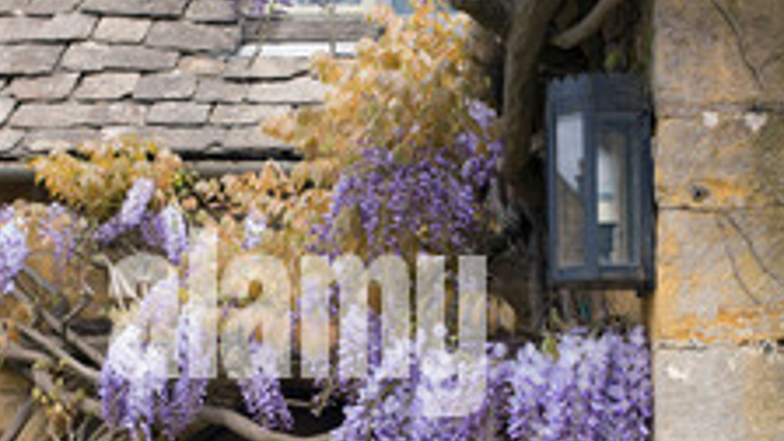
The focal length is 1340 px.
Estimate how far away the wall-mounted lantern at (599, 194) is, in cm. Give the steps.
Endpoints: (597, 73), (600, 287)
Real size ≈ 35.2 cm
Size in the image = √((600 − 597)² + (287 − 73)²) = 214 px
Depth = focal length × real size / size in the image = 1340 × 35.2 / 214 = 220.4 cm
